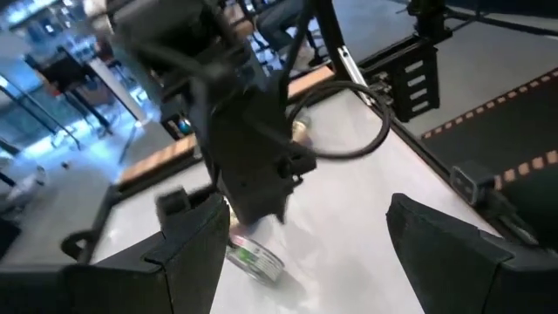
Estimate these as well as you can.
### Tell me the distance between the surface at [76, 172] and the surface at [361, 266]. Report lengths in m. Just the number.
4.11

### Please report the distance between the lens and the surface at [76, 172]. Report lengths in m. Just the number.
3.50

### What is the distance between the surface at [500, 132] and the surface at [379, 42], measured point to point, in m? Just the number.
1.61

